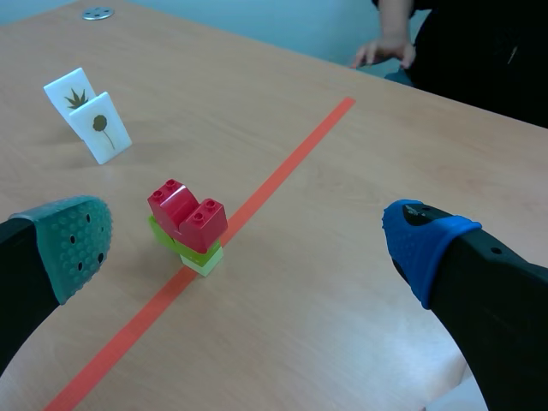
Is the distance from the camera to the spot at [123, 96] smaller than the distance from the camera to the spot at [188, 355]?
=> No.
Check whether the spot at [126, 386] lies at a greater depth than the spot at [78, 84].
=> No.
Give the depth of the spot at [31, 62] relative to the camera. (in mm)
=> Approx. 687 mm.
i need the depth for the spot at [434, 396]
(in mm)
=> Approx. 288 mm.
what depth is the spot at [15, 72] at
(in mm)
=> Approx. 662 mm.
